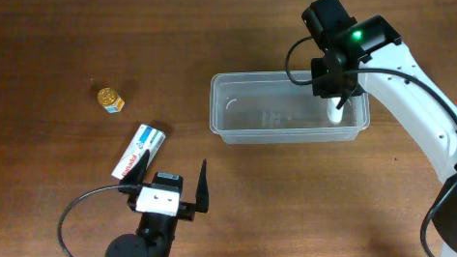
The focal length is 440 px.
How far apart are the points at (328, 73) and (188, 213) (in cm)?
31.1
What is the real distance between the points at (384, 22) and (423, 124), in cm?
15.3
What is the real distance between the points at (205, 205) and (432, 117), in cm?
40.3
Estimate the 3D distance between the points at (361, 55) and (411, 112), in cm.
9.5
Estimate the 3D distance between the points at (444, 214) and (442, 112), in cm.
11.3
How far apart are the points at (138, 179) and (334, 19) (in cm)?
42.2
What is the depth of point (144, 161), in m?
0.74
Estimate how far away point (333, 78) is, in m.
0.69
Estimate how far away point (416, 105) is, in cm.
50.3
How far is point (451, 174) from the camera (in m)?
0.47
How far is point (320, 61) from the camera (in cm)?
74.6
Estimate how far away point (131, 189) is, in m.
0.69
